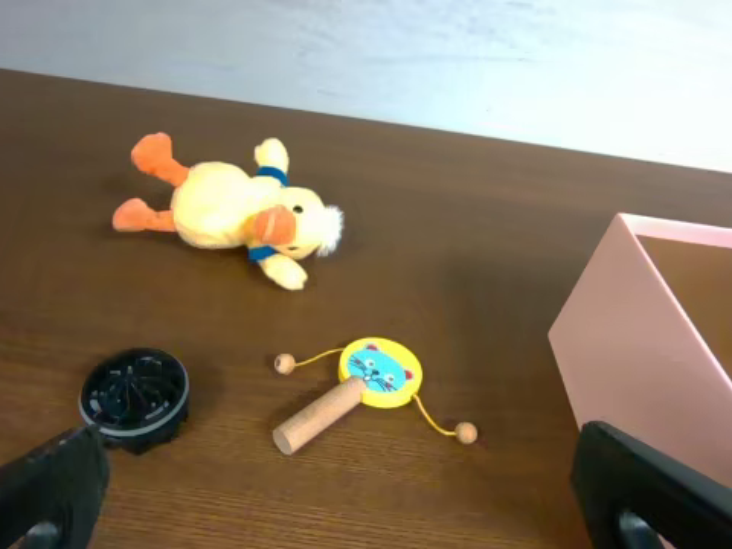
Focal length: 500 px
[request] how far away is the spot at pixel (x=246, y=337) from the spot at pixel (x=55, y=504)
Use m. No need to be exact. Return JSON.
[reply] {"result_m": 0.23}
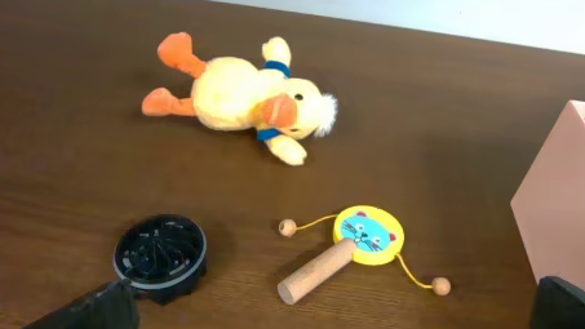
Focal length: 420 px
[request] how far away is the spot at pixel (x=105, y=205) from the spot at pixel (x=319, y=155)
Use m. No need to be exact. Return JSON.
[reply] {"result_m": 0.17}
